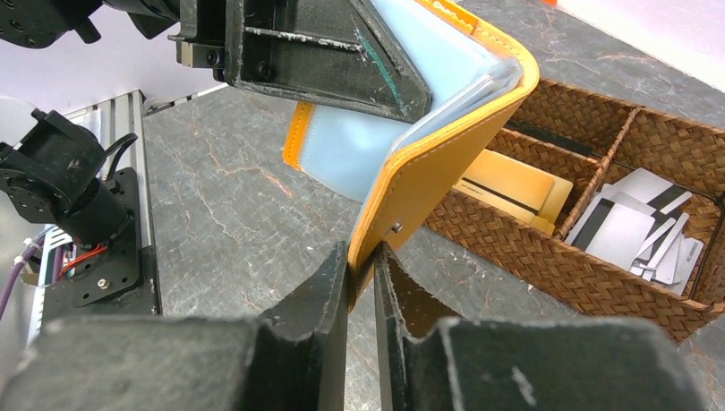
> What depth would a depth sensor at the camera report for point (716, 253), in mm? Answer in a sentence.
The distance from the camera to point (716, 253) is 324mm.
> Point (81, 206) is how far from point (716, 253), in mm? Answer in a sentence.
The straight-line distance between point (716, 253) and point (81, 206) is 601mm.
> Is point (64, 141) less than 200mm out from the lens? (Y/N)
N.
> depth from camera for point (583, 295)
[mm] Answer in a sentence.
From the lens, point (583, 295) is about 311mm away.
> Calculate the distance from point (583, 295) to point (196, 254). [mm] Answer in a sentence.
Taking depth into account, point (583, 295) and point (196, 254) are 384mm apart.
